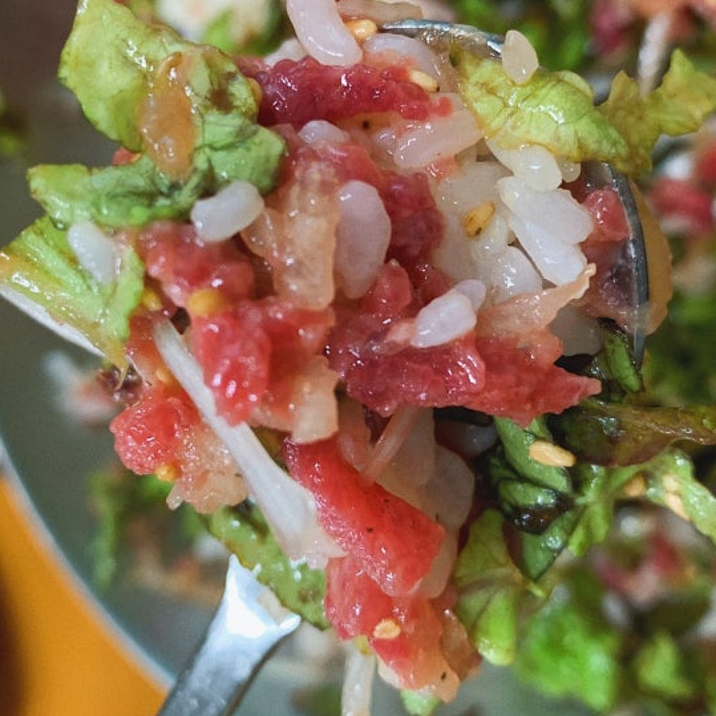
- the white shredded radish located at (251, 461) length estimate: 1.0 in
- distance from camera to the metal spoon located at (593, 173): 5.5 in
